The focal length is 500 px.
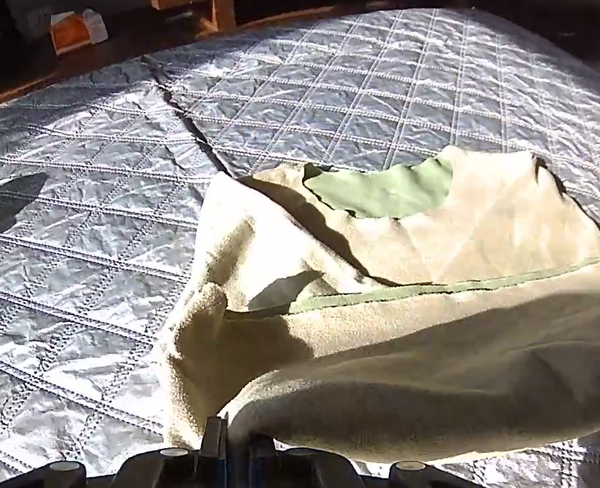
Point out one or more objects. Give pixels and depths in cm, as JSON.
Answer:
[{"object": "grey quilted bed cover", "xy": [76, 231], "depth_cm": 35.5}, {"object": "beige fleece garment", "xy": [460, 285], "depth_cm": 29.9}]

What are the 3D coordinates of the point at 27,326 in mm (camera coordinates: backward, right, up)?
(-284, -173, -49)

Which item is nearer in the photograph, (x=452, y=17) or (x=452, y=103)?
(x=452, y=103)

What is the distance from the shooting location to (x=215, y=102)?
496 millimetres

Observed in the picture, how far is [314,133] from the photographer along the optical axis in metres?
0.448

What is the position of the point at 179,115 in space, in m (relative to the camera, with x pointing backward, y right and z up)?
(-0.475, -0.115, 0.129)

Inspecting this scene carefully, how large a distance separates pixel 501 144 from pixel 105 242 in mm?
360

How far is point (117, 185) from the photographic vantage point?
39.7cm

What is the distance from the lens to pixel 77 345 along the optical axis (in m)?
0.274

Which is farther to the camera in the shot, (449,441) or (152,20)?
(152,20)

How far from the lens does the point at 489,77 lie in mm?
563

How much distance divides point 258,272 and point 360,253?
6.8 cm

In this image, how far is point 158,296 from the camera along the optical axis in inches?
11.98

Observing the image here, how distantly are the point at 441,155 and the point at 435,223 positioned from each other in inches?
3.69

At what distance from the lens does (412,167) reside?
15.52 inches

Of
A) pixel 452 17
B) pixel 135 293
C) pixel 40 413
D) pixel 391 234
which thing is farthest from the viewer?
pixel 452 17

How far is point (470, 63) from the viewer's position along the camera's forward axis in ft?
1.937

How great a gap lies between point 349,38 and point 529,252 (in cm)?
41.5
